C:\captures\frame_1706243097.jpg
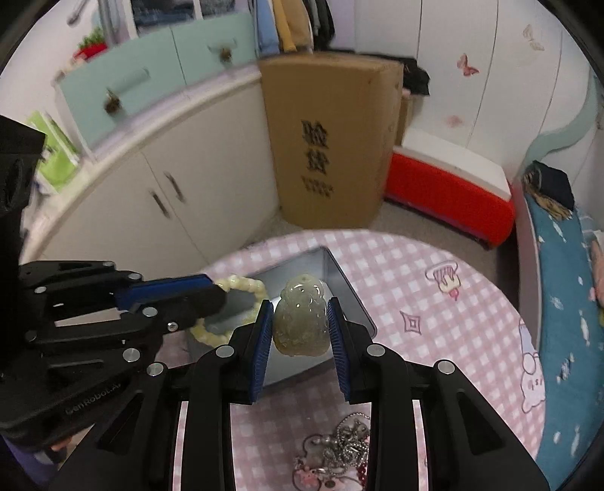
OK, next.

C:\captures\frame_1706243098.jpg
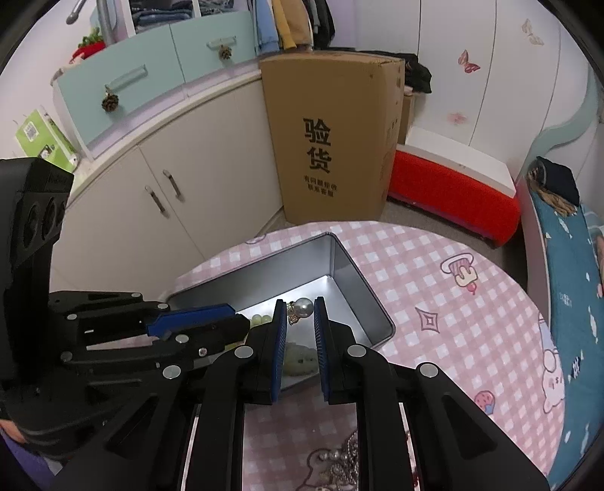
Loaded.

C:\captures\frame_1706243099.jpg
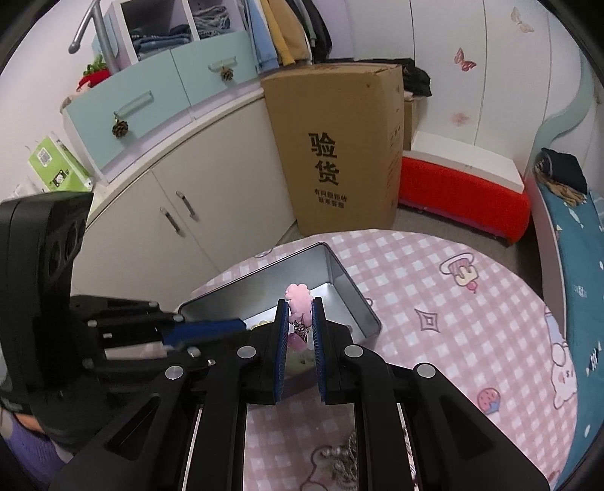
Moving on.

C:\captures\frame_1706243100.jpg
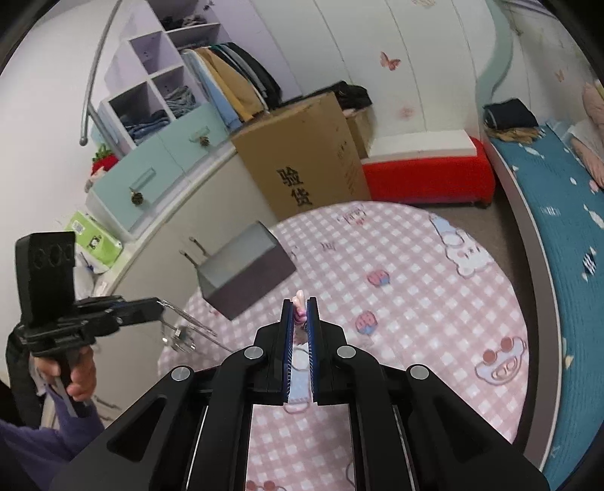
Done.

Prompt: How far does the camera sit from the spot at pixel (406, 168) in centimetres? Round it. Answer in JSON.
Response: {"answer_cm": 113}

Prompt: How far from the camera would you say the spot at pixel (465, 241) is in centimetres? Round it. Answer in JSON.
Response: {"answer_cm": 27}

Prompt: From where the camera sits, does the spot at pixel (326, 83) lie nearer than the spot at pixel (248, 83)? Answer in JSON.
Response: {"answer": false}

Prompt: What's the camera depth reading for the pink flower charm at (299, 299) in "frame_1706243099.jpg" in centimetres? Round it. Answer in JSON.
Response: {"answer_cm": 13}

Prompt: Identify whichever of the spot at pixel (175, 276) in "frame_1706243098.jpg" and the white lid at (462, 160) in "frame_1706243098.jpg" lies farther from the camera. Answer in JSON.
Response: {"answer": "white lid at (462, 160) in \"frame_1706243098.jpg\""}

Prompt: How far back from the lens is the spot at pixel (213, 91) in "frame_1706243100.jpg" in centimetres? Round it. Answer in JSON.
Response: {"answer_cm": 93}

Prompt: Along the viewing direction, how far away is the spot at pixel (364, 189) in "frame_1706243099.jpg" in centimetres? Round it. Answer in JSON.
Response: {"answer_cm": 84}

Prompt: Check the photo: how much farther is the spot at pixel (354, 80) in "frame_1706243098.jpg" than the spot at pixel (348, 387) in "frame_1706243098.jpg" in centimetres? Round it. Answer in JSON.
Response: {"answer_cm": 45}

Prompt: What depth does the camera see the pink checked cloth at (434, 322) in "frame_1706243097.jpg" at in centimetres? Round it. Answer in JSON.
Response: {"answer_cm": 22}

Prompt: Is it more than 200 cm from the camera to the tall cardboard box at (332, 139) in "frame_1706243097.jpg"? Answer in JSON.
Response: {"answer": false}

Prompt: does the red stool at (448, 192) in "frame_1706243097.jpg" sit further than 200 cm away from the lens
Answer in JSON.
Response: {"answer": false}

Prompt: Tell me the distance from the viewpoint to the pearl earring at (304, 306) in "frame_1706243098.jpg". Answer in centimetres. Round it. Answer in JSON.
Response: {"answer_cm": 13}

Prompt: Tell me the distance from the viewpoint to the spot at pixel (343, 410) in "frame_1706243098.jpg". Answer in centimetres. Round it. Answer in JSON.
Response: {"answer_cm": 16}

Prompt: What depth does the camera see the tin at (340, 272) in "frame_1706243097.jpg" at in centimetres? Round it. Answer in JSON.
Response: {"answer_cm": 19}

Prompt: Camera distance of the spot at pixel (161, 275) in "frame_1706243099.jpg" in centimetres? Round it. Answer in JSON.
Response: {"answer_cm": 65}

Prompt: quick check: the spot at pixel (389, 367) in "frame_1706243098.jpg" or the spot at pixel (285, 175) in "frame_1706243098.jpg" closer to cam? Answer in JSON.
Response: {"answer": "spot at pixel (389, 367) in \"frame_1706243098.jpg\""}

